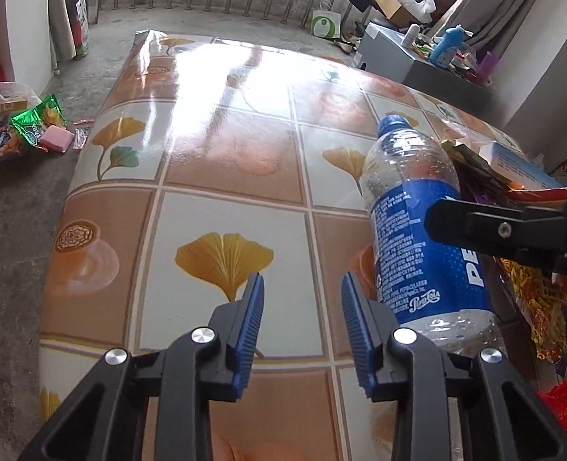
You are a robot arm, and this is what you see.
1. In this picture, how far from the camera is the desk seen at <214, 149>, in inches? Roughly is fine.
8 in.
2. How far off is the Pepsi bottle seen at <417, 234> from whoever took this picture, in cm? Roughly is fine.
13 cm.
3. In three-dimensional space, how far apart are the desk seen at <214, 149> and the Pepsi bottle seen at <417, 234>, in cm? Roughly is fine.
15 cm.
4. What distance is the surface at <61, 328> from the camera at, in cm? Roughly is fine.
11 cm.
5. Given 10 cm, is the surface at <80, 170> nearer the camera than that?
No.
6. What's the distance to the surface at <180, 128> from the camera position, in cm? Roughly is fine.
21 cm.
